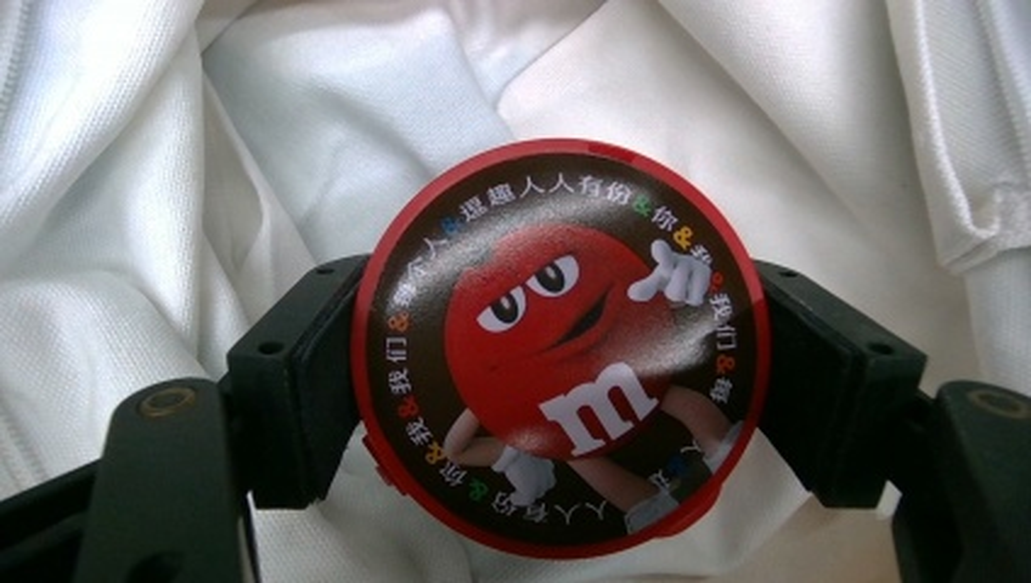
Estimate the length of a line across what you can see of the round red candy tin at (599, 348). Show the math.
Actual span: about 6.0 cm
Opposite edges: (353, 348), (767, 348)
Span in the image = 767 - 353 = 414 px
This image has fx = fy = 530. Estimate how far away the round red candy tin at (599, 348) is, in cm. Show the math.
Distance from the camera = focal length * actual span / span in the image = 530 * 6.0 / 414 = 7.7 cm
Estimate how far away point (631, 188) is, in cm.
7.7
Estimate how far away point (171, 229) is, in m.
0.117
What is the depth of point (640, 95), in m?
0.157
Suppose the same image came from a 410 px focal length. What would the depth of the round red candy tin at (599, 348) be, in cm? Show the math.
Distance from the camera = focal length * actual span / span in the image = 410 * 6.0 / 414 = 5.9 cm
